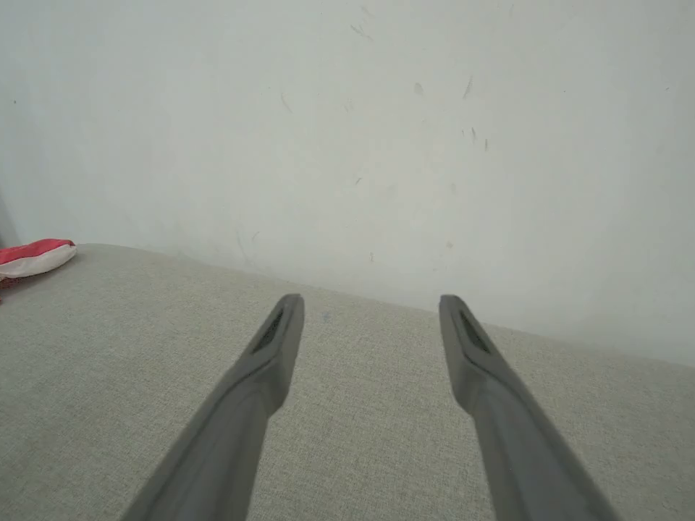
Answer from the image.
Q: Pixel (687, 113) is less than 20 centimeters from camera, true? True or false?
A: false
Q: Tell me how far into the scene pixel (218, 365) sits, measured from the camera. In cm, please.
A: Maybe 33.8 centimeters.
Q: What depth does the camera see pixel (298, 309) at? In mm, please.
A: Its depth is about 109 millimeters.
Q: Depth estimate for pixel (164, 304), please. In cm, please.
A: The camera is 44.6 centimeters from pixel (164, 304).
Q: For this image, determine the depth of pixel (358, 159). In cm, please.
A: Looks like 54.9 centimeters.
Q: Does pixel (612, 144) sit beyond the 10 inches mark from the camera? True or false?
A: true
